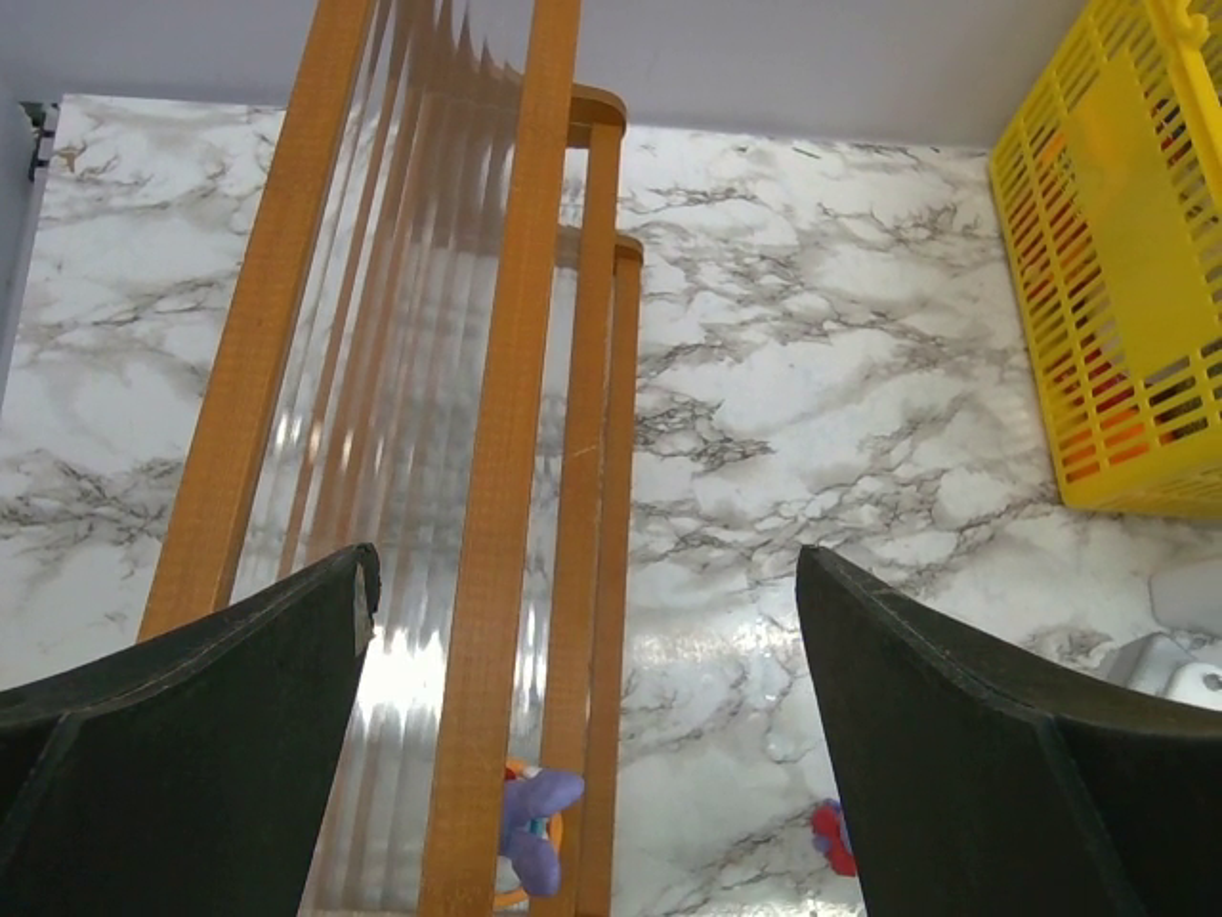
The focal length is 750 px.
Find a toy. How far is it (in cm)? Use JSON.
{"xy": [829, 826], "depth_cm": 49.5}
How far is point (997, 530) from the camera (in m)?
0.61
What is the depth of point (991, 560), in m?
0.60
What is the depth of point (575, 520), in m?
0.38
